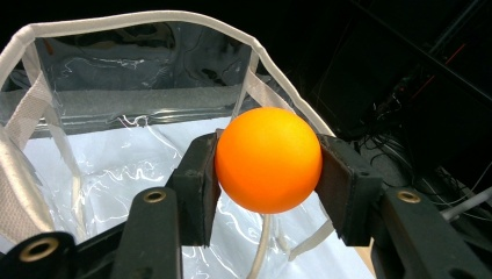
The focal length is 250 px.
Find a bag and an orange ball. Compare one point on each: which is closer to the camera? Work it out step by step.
Bag: at (125, 84), depth ≈ 30.2 cm
Orange ball: at (268, 159), depth ≈ 8.2 cm
Comparison: 8.2 < 30.2
Closer to the camera: orange ball
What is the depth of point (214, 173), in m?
0.088
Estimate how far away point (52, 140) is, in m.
0.357
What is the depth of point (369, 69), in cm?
132.4
